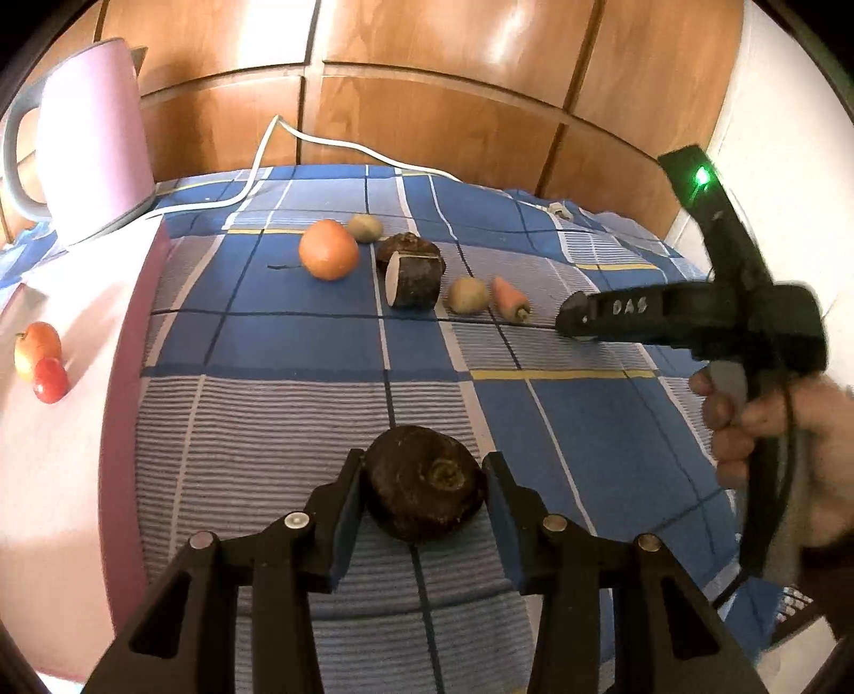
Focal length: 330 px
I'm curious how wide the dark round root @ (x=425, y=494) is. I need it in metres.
About 0.039 m
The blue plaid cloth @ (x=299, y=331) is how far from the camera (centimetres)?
About 17.3 cm
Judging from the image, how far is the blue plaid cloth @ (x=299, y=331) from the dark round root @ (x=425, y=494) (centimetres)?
About 11.9 cm
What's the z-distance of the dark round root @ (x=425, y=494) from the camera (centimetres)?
About 9.7 cm
